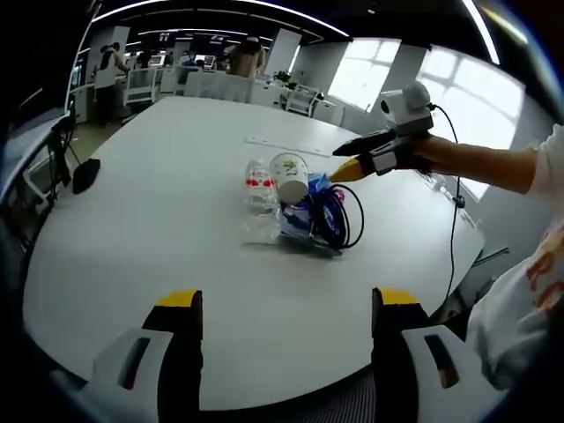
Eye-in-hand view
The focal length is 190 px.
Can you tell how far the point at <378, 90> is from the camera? ~260.8 cm
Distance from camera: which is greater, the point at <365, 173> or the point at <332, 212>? the point at <332, 212>
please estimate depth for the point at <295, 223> ~30.5 cm
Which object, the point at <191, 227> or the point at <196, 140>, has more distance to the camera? the point at <196, 140>
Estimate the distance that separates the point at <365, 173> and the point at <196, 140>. ~42.9 cm
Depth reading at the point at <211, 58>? ~219.5 cm
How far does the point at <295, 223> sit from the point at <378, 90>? ~360.3 cm
